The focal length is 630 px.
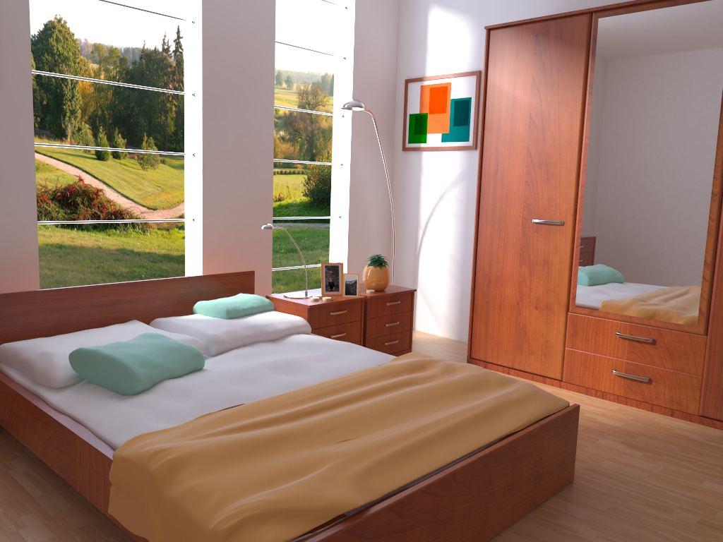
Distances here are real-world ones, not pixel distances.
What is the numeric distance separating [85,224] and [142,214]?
1.59 feet

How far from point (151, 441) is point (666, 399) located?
2461 mm

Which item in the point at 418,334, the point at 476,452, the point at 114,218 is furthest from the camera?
the point at 114,218

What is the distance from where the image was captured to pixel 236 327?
2.93m

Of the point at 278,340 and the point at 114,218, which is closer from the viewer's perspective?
the point at 278,340

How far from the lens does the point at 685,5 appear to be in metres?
2.86

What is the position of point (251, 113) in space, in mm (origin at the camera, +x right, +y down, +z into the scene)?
(-663, -943, 3757)

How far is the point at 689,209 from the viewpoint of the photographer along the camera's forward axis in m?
2.91

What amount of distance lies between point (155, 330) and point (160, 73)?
132 inches

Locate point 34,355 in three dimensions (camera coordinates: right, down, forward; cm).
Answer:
(-125, 32, 240)

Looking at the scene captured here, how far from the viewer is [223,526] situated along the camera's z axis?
1.38m

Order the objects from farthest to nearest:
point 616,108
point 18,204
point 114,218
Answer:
point 114,218 → point 616,108 → point 18,204

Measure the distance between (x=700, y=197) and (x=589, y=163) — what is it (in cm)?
56

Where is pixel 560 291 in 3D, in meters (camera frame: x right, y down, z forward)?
(1.08, 0.11, 3.39)

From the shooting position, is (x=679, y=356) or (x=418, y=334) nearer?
(x=679, y=356)

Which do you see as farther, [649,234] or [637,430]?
[649,234]

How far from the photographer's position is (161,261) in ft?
18.5

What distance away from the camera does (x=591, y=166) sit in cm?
322

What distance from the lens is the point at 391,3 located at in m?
4.52

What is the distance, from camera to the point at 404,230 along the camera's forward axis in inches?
186

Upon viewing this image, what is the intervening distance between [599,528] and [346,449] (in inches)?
35.9

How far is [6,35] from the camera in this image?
2.77 m

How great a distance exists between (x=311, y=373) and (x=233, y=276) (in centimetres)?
115
